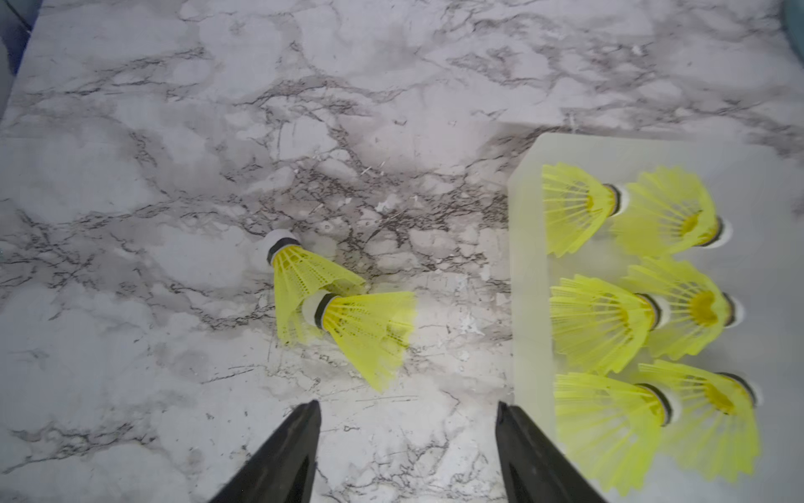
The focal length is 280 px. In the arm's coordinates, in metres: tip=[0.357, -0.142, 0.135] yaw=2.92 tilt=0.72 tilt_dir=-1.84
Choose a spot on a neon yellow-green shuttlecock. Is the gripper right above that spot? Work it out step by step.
Neon yellow-green shuttlecock: pixel (710, 390)
Spot straight below the gripper: (399, 371)
Gap right in the picture ≈ 0.217 m
Gap up in the picture ≈ -0.012 m
Picture right, in the arm's axes = (cos(yaw), sin(yaw)) = (cos(2.92), sin(2.92)) = (-0.976, 0.220)
Picture up, in the arm's axes = (-sin(yaw), cos(yaw)) = (-0.220, -0.976)
Move = gap right × picture right + gap up × picture up = 0.217 × (-0.976, 0.220) + (-0.012) × (-0.220, -0.976) = (-0.209, 0.059) m
Target = tip + move = (0.357, -0.142) + (-0.209, 0.059) = (0.148, -0.083) m
Length of the move = √((-0.209)² + 0.059²) = 0.217 m
Lined up (within 0.02 m)? 0.217 ≥ 0.02, so no
